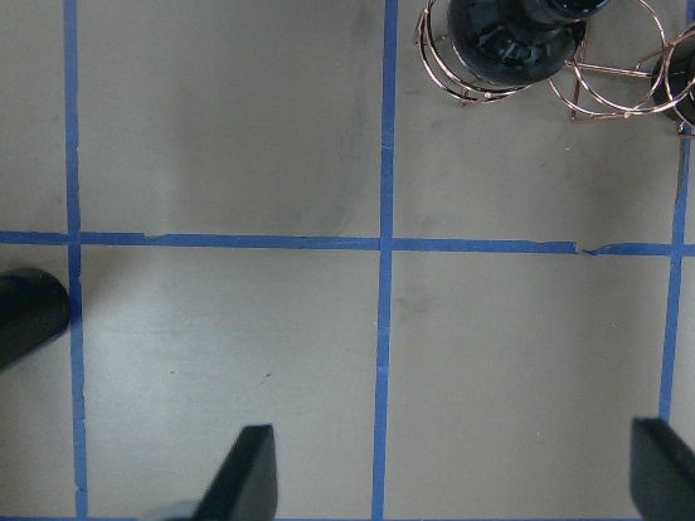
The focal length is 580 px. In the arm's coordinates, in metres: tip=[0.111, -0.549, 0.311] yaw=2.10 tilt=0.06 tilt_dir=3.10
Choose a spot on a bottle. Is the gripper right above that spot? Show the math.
Bottle: at (521, 1)
Spot straight below the gripper: (410, 274)
Offset right in the picture ≈ 0.042 m
Offset up in the picture ≈ 0.146 m
Picture right, in the arm's axes = (cos(yaw), sin(yaw)) = (cos(2.10), sin(2.10)) = (-0.505, 0.863)
Picture up, in the arm's axes = (-sin(yaw), cos(yaw)) = (-0.863, -0.505)
Move = offset right × picture right + offset up × picture up = 0.042 × (-0.505, 0.863) + 0.146 × (-0.863, -0.505) = (-0.147, -0.037) m
Target = tip + move = (0.111, -0.549) + (-0.147, -0.037) = (-0.036, -0.586) m
Length of the move = √((-0.147)² + (-0.037)²) = 0.152 m
Lined up (within 0.02 m)? 0.152 ≥ 0.02, so no
